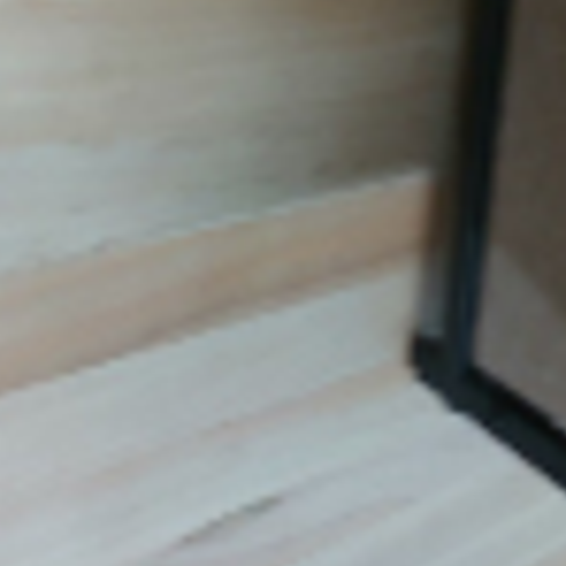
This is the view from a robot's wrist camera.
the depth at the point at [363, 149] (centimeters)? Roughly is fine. Close to 45 centimeters.
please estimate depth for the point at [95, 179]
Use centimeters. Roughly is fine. Depth: 36 centimeters.
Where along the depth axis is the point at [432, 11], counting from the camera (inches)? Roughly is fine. Close to 18 inches.
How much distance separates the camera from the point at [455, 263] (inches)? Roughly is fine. The camera is 19 inches from the point at [455, 263].
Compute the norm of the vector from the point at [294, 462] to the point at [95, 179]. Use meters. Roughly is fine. I get 0.16 meters.
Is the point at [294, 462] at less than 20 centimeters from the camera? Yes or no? No.
